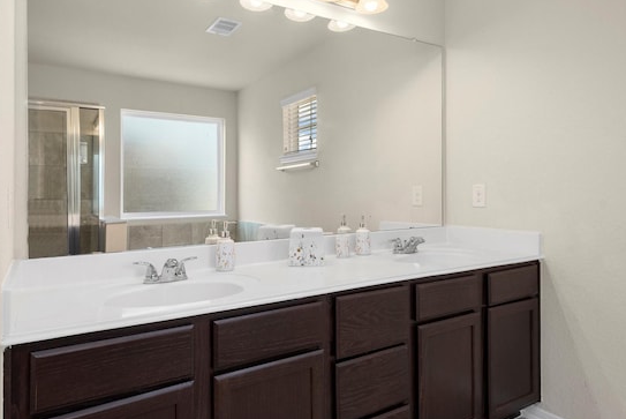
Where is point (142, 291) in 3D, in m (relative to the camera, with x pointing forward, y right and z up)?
(1.43, -0.58, -0.28)

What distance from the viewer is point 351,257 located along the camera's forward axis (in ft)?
6.88

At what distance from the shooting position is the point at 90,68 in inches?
61.1

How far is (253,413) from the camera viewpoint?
127 centimetres

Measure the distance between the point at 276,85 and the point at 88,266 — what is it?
1.12 meters

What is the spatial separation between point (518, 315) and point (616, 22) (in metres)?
1.34

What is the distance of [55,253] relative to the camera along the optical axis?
1477 millimetres

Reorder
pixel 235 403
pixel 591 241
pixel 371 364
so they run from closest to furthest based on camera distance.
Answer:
pixel 235 403
pixel 371 364
pixel 591 241

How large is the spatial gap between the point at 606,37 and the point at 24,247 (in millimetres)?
2426

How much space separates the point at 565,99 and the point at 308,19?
1253 mm

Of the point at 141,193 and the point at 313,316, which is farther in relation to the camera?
the point at 141,193

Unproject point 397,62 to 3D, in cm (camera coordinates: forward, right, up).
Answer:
(239, 47, 82)

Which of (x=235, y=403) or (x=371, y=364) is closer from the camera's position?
(x=235, y=403)

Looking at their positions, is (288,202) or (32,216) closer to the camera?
(32,216)

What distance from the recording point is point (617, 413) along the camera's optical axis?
188cm

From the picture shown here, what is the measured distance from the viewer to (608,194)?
1858 mm

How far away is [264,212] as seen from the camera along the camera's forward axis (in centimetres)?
195

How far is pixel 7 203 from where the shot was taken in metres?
1.10

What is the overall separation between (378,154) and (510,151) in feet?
2.17

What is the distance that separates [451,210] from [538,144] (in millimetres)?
614

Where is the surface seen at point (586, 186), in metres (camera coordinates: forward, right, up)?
(1.93, 1.21, 0.10)

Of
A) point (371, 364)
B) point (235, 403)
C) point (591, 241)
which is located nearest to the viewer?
point (235, 403)

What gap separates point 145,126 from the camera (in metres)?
1.68
